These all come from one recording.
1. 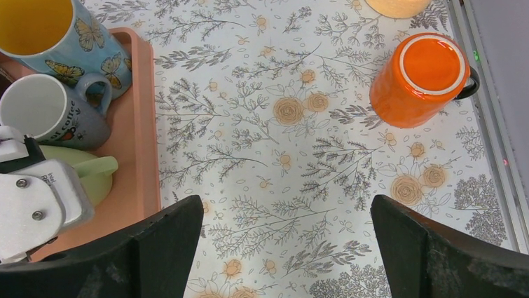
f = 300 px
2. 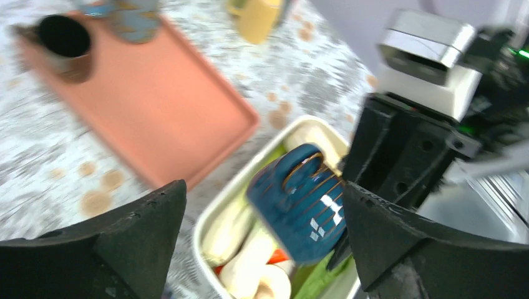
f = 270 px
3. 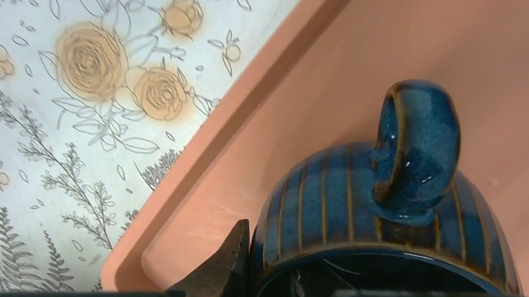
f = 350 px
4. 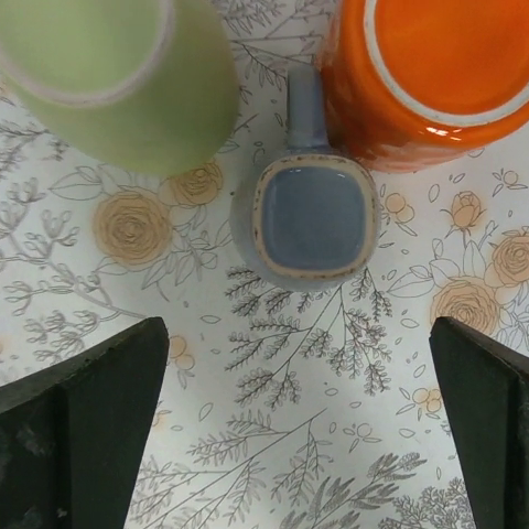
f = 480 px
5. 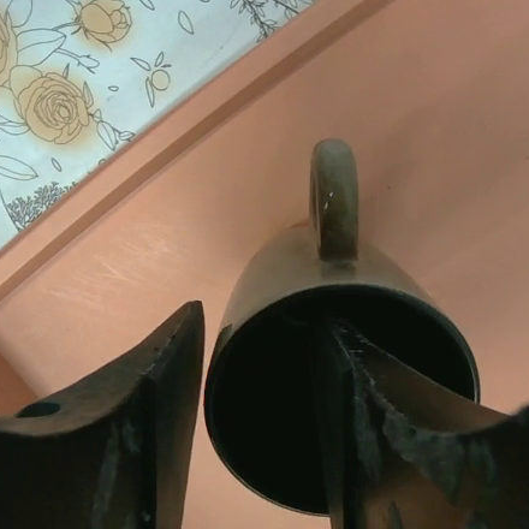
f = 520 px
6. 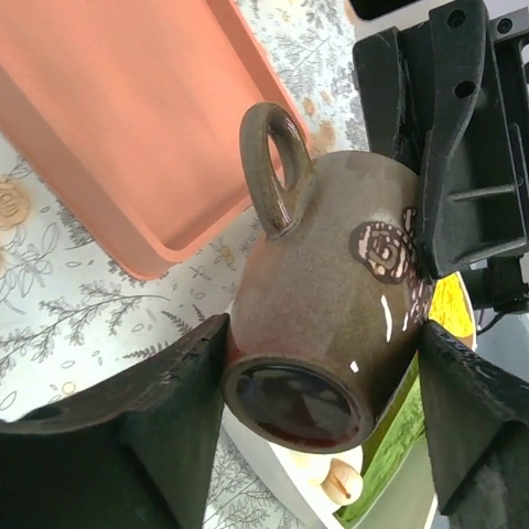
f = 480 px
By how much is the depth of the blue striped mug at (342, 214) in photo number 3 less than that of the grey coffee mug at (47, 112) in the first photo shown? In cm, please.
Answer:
21.5
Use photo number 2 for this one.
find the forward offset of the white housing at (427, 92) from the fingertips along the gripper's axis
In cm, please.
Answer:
6.1
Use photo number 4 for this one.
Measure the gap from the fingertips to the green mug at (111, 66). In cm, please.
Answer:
9.6
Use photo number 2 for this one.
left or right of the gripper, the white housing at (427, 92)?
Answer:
right
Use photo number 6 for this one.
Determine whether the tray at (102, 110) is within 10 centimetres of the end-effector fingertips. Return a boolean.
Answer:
False
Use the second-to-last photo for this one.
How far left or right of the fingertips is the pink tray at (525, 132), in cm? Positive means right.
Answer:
10.2
